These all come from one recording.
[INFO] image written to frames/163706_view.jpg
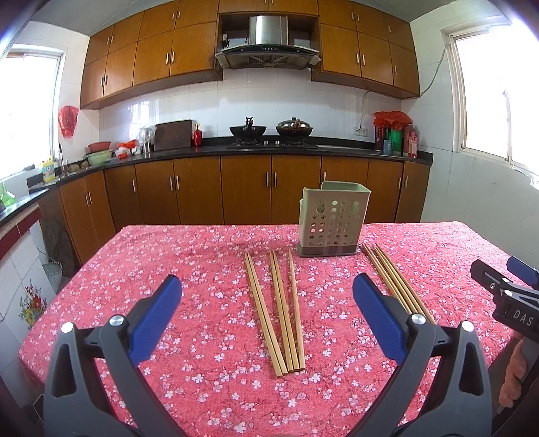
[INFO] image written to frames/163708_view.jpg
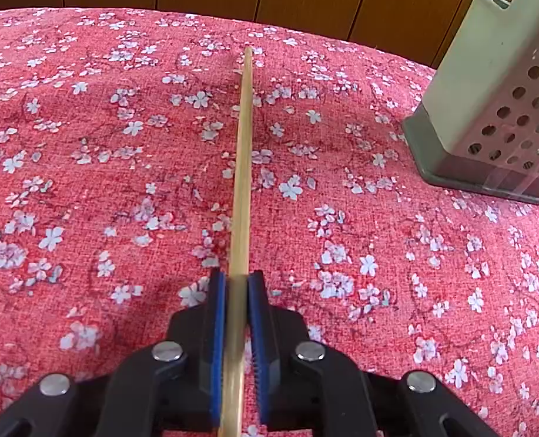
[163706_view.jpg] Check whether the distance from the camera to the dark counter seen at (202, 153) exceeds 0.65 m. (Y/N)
Y.
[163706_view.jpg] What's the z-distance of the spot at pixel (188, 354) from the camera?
0.2 m.
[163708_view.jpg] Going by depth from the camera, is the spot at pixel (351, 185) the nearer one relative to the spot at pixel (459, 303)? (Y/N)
N.
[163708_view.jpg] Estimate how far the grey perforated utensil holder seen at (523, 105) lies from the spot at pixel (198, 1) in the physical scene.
1.3 m.
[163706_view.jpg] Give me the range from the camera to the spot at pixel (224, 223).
1.7 m.
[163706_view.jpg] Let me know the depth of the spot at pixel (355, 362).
0.2 m.
